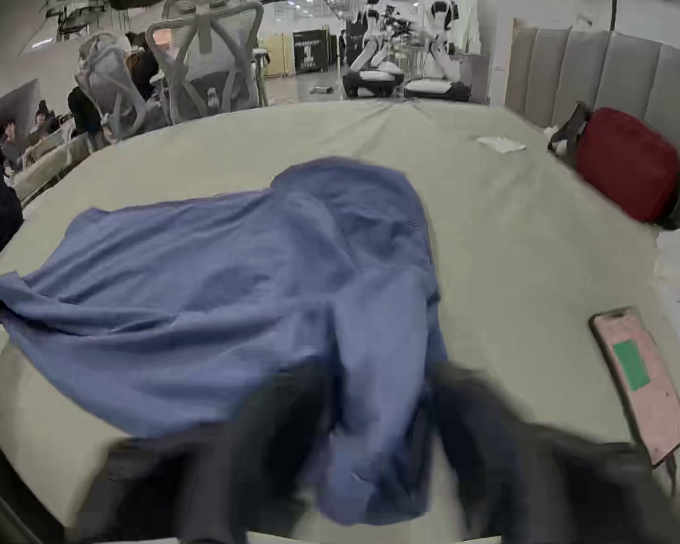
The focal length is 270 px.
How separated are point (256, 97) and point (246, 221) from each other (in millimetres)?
1224

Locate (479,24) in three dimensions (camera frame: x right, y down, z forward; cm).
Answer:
(155.5, -294.0, 193.4)

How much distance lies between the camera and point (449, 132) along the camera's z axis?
0.529 metres

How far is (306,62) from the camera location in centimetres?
523.8

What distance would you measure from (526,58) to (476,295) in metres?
0.915

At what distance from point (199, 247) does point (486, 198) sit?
375mm

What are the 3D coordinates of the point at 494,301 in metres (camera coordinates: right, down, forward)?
(0.137, 0.030, 0.214)

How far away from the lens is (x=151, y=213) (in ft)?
1.150

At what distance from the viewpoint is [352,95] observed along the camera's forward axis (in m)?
3.013

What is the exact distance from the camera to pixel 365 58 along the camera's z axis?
2.736 meters

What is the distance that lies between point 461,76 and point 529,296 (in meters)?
3.406

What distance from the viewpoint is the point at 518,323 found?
0.195 m

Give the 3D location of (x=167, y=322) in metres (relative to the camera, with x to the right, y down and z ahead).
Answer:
(-0.158, 0.049, 0.215)

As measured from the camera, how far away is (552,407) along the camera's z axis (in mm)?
141

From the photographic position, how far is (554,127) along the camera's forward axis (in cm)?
49.7

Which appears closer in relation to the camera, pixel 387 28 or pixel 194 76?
pixel 194 76

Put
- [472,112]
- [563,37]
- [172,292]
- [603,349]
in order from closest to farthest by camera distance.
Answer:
[603,349]
[172,292]
[563,37]
[472,112]

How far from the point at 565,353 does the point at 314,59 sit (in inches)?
287.43

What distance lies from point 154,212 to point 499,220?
0.497 m

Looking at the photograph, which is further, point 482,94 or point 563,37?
point 482,94

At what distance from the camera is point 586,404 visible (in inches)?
5.19

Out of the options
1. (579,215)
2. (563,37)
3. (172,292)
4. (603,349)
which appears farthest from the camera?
(563,37)
